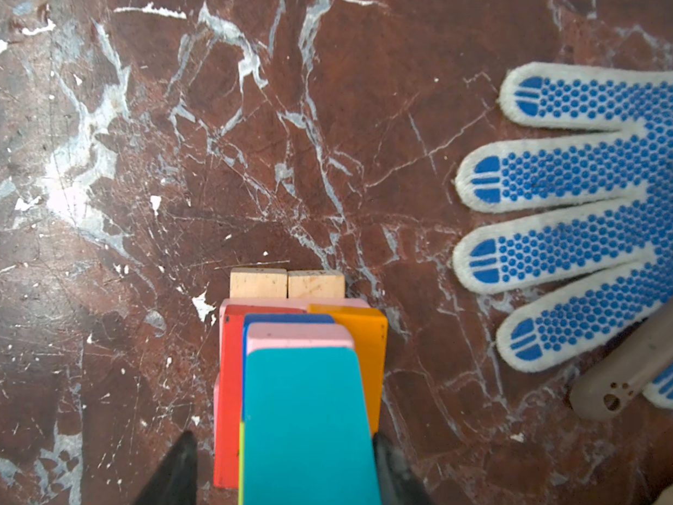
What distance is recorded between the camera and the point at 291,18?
0.530 ft

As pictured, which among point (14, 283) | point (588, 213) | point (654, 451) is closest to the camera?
point (14, 283)

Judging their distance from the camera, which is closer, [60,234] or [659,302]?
[60,234]

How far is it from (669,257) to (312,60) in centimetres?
18.7

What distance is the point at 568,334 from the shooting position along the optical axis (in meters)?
0.195

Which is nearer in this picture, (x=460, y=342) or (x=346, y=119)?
(x=346, y=119)

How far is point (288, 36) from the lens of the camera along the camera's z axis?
16.2 cm

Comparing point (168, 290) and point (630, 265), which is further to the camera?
point (630, 265)

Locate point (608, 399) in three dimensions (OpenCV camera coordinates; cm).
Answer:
(12.8, 6.5, 20.4)

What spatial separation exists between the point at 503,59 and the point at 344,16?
75 mm

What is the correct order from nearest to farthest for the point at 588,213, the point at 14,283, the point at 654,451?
1. the point at 14,283
2. the point at 588,213
3. the point at 654,451

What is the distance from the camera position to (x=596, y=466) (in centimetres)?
21.2

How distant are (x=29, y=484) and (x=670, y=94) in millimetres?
345

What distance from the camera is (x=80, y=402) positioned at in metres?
0.161

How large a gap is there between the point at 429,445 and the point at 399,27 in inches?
7.33

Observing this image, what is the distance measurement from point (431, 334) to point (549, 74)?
0.401 ft

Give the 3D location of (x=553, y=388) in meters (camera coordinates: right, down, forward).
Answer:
(0.104, 0.062, 0.203)

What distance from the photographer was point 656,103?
19.3 cm

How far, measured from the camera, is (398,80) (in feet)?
0.569

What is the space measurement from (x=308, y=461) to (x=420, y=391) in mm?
116

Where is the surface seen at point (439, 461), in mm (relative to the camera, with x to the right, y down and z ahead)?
(48, 96, 196)

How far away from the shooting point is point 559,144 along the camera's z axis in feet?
0.606

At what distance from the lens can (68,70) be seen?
0.145m
